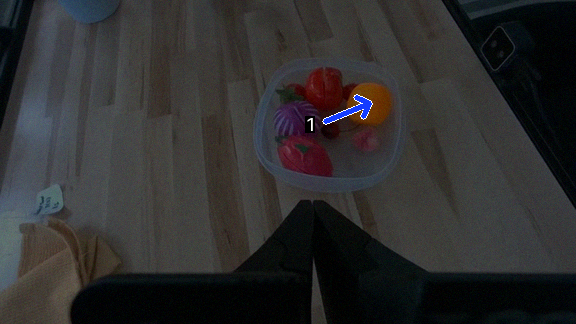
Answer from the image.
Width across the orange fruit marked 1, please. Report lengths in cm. 5.2 cm
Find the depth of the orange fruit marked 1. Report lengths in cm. 33.7 cm
